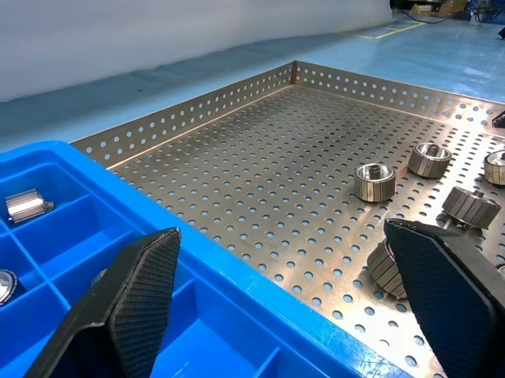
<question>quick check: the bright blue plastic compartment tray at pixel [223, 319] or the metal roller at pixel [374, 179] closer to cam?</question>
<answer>Looks like the bright blue plastic compartment tray.</answer>
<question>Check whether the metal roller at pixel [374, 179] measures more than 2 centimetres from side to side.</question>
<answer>yes</answer>
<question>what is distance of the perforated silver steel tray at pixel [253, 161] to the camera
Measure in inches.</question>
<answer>It's roughly 13.9 inches from the lens.</answer>
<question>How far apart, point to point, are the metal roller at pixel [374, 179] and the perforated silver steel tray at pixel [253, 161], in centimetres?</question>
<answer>Approximately 13.2 centimetres.</answer>
